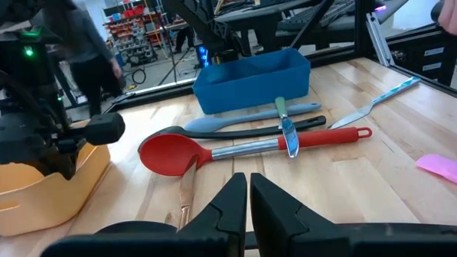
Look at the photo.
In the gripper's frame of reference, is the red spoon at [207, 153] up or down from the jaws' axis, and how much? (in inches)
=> Go 3.9 in down.
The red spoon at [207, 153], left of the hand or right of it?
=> Should be left.
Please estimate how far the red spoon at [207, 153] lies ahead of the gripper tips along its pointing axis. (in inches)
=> Looks like 10.6 in.
